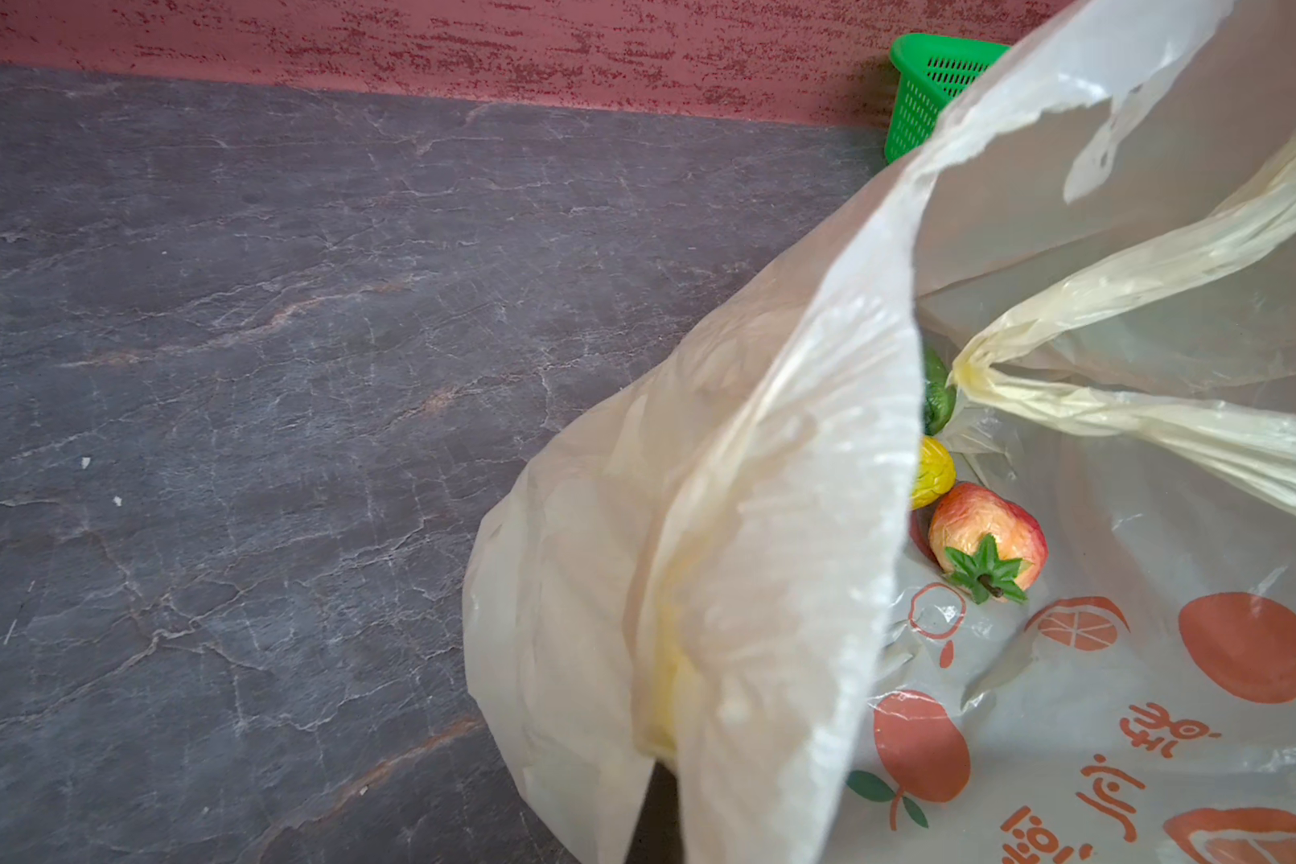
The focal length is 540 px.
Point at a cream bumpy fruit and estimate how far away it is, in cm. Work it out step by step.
Position in the image: (986, 536)
Opposite edges: (962, 586), (1009, 502)
Apparent size = sqrt((1009 - 962)**2 + (586 - 502)**2) = 96 px
Physical size ~ 4.8 cm
Depth = focal length * physical size / apparent size = 540 * 4.8 / 96 = 27.0 cm
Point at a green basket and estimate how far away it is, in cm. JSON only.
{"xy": [938, 53], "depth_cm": 56.6}
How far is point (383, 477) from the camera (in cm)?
28.5
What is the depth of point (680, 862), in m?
0.064
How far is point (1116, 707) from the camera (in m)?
0.237
